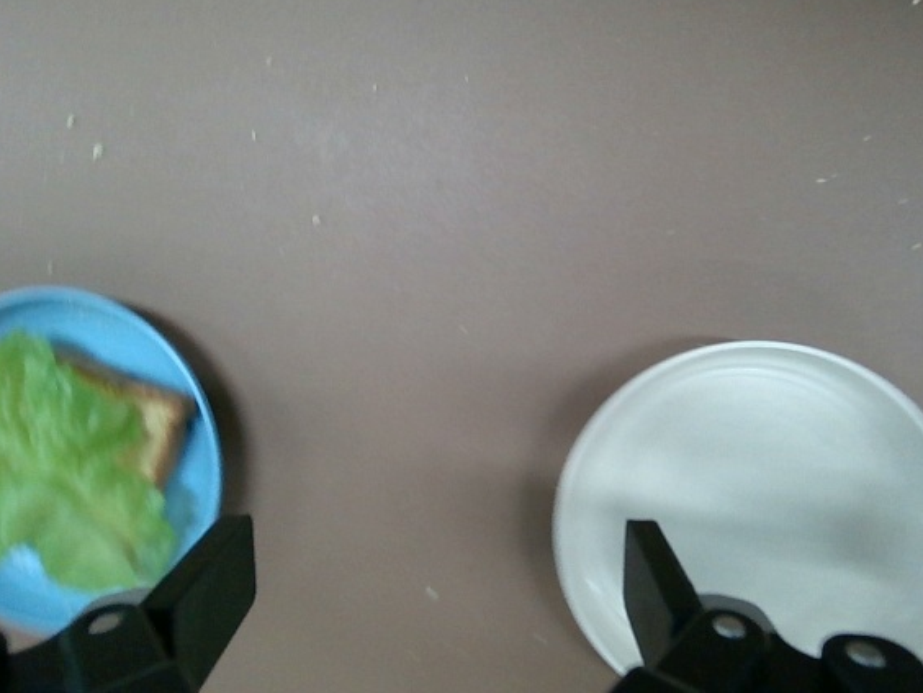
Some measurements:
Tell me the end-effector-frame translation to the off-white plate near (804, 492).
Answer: Right by 17.6 cm / down by 5.6 cm / forward by 15.3 cm
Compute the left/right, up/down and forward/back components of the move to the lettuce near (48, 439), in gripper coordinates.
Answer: Left by 22.4 cm / down by 3.4 cm / forward by 17.3 cm
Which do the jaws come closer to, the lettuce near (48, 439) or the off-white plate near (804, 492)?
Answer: The off-white plate
